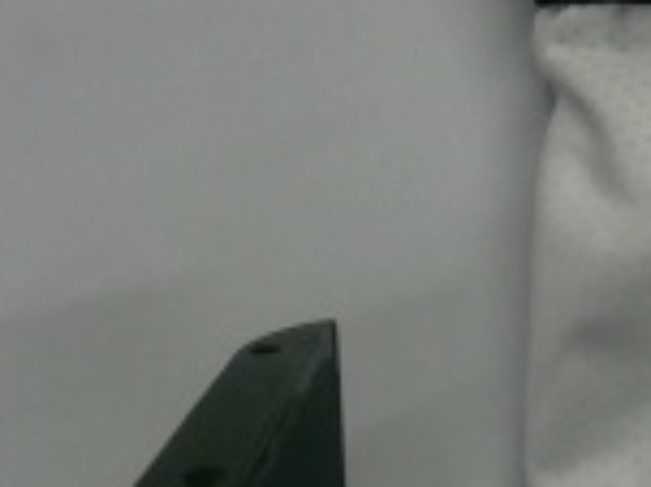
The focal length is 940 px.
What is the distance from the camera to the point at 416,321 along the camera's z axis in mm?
143

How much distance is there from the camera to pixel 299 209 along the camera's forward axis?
149 mm

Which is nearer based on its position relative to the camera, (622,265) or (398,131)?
(622,265)

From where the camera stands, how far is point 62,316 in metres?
0.14

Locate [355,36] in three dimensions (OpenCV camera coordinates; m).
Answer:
(0.006, -0.034, 0.160)

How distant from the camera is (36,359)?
0.455ft

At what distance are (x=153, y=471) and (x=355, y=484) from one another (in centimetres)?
6.5

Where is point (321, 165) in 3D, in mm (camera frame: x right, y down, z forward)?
(0, -12, 152)

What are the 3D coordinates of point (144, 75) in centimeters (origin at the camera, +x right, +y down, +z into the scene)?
(-2.7, -2.6, 15.6)

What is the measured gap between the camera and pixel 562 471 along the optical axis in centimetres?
13.5

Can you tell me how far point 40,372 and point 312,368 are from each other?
0.198ft

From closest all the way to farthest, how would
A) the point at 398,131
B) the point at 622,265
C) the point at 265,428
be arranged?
the point at 265,428 < the point at 622,265 < the point at 398,131

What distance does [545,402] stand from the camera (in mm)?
138

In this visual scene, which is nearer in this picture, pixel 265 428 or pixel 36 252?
pixel 265 428

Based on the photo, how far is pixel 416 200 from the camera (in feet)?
0.49

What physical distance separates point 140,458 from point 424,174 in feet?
0.20

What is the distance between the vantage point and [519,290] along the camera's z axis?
5.73 inches

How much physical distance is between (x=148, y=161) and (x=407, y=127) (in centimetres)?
4.0

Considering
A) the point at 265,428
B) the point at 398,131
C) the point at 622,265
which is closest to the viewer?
the point at 265,428

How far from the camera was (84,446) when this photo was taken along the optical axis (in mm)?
135
